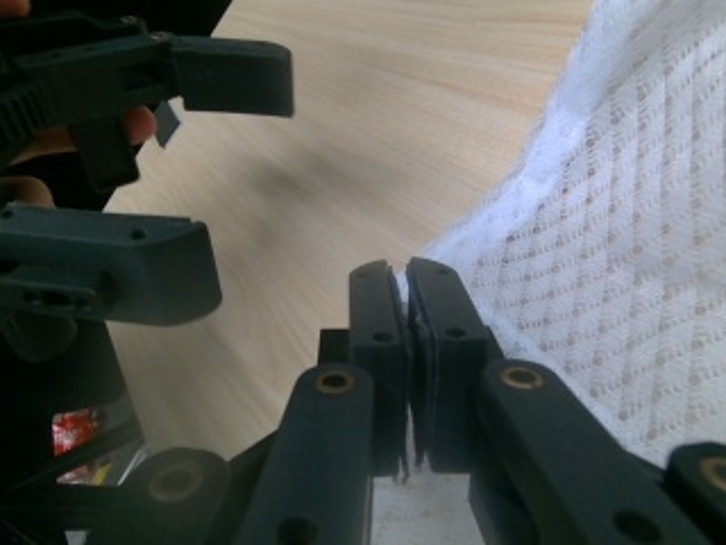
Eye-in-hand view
pixel column 670, row 216 depth estimate = 4.6 inches
pixel column 293, row 182 depth estimate = 9.0 inches
pixel column 427, row 371 depth estimate = 3.1 inches
